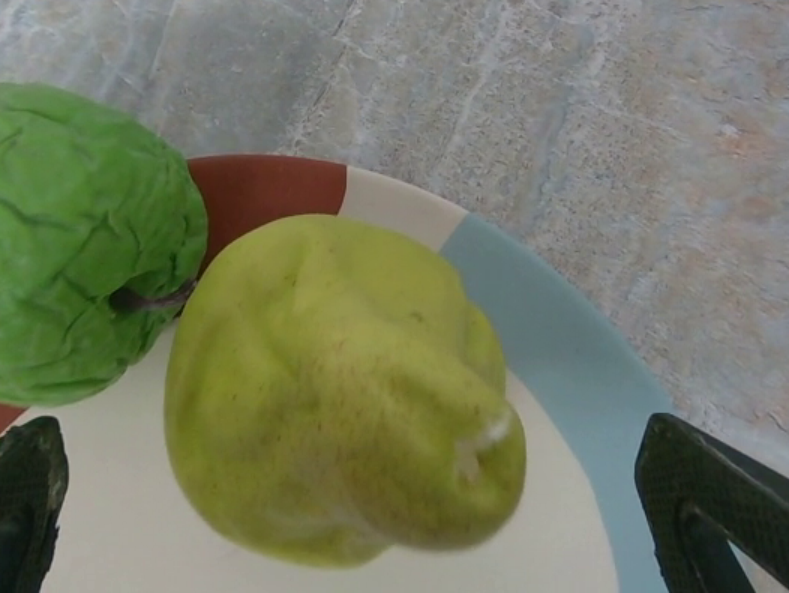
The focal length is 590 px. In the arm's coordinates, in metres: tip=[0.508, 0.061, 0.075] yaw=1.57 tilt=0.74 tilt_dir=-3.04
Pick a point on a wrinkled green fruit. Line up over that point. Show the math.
Wrinkled green fruit: at (35, 242)
Spot straight below the gripper: (352, 448)
Offset right in the picture ≈ -0.057 m
Offset up in the picture ≈ 0.035 m
Picture right, in the arm's axes = (cos(yaw), sin(yaw)) = (cos(1.57), sin(1.57)) = (0.001, 1.000)
Picture up, in the arm's axes = (-sin(yaw), cos(yaw)) = (-1.000, 0.001)
Move = offset right * picture right + offset up * picture up = -0.057 * (0.001, 1.000) + 0.035 * (-1.000, 0.001) = (-0.035, -0.057) m
New position = tip + move = (0.508, 0.061) + (-0.035, -0.057) = (0.473, 0.004) m
Length of the move = sqrt((-0.035)^2 + (-0.057)^2) = 0.067 m
Lined up before moving (within 0.02 m)? 0.067 >= 0.02, so no
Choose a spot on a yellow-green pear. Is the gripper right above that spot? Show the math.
Yellow-green pear: at (335, 392)
Spot straight below the gripper: (352, 448)
Offset right in the picture ≈ -0.001 m
Offset up in the picture ≈ 0.008 m
Picture right, in the arm's axes = (cos(yaw), sin(yaw)) = (cos(1.57), sin(1.57)) = (0.001, 1.000)
Picture up, in the arm's axes = (-sin(yaw), cos(yaw)) = (-1.000, 0.001)
Move = offset right * picture right + offset up * picture up = -0.001 * (0.001, 1.000) + 0.008 * (-1.000, 0.001) = (-0.008, -0.001) m
New position = tip + move = (0.508, 0.061) + (-0.008, -0.001) = (0.500, 0.060) m
Length of the move = sqrt((-0.008)^2 + (-0.001)^2) = 0.008 m
Lined up (within 0.02 m)? 0.008 < 0.02, so yes
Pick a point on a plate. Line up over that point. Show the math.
Plate: at (560, 325)
Spot straight below the gripper: (352, 448)
Offset right in the picture ≈ 0.049 m
Offset up in the picture ≈ 0.026 m
Picture right, in the arm's axes = (cos(yaw), sin(yaw)) = (cos(1.57), sin(1.57)) = (0.001, 1.000)
Picture up, in the arm's axes = (-sin(yaw), cos(yaw)) = (-1.000, 0.001)
Move = offset right * picture right + offset up * picture up = 0.049 * (0.001, 1.000) + 0.026 * (-1.000, 0.001) = (-0.026, 0.049) m
New position = tip + move = (0.508, 0.061) + (-0.026, 0.049) = (0.482, 0.110) m
Length of the move = sqrt((-0.026)^2 + 0.049^2) = 0.055 m
Lined up before moving (within 0.02 m)? 0.055 >= 0.02, so no
